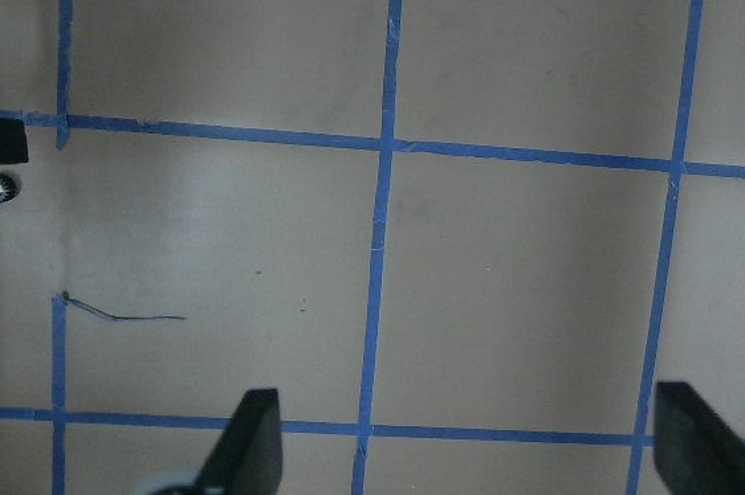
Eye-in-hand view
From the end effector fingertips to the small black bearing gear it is 44.5 centimeters.
